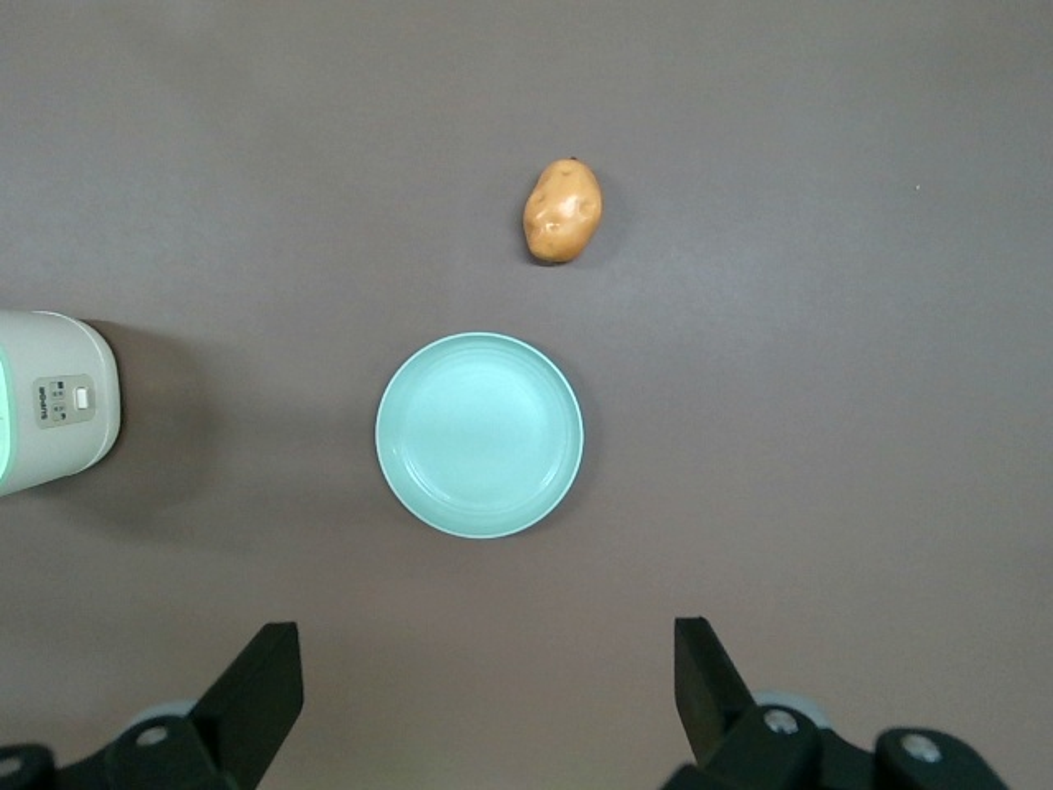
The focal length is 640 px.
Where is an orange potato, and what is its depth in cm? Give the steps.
Position in the image: (563, 208)
Edge pixels: (538, 258), (588, 166)
Size in the image = sqrt((588 - 538)**2 + (258 - 166)**2) = 105 px
True size ~ 9.1 cm
Depth = focal length * true size / size in the image = 640 * 9.1 / 105 = 55.5 cm
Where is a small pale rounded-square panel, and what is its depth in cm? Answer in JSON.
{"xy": [64, 400], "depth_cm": 54.1}
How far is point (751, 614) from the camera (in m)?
0.63
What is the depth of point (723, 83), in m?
0.59
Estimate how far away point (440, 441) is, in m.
0.61
